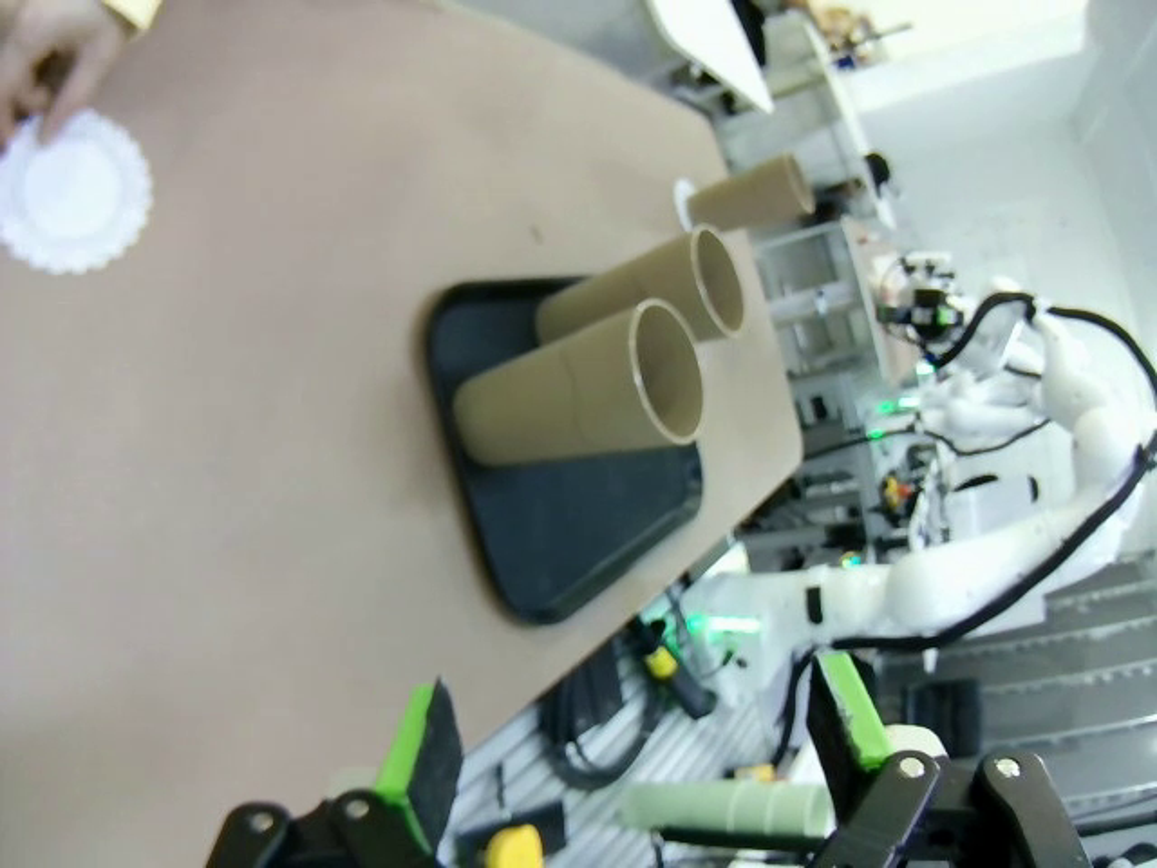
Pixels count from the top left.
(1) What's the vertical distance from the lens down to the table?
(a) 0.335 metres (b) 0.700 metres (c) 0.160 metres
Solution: a
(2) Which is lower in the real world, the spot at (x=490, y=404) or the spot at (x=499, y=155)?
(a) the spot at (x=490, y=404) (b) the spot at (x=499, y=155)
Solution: b
